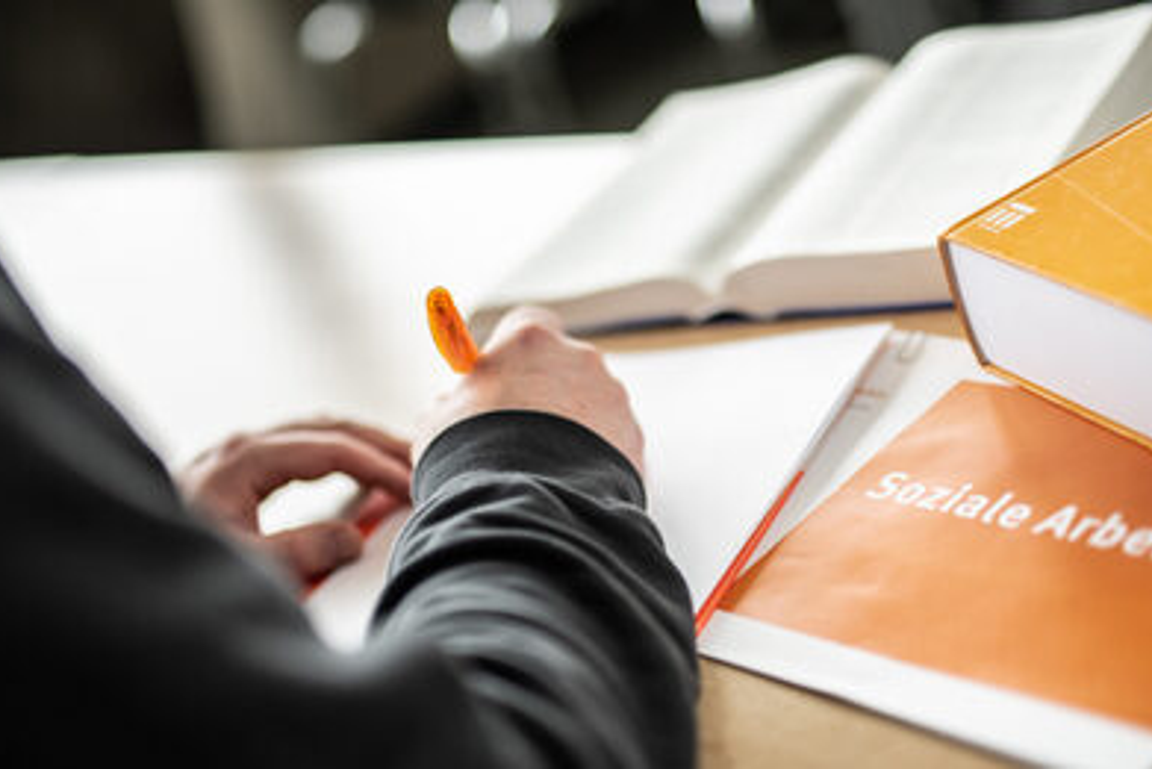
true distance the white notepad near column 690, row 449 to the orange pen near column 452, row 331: 11.5 centimeters
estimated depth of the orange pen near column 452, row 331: 90.7 centimeters
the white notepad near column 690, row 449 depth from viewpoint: 92.4 centimeters
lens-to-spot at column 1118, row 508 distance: 79.5 centimeters
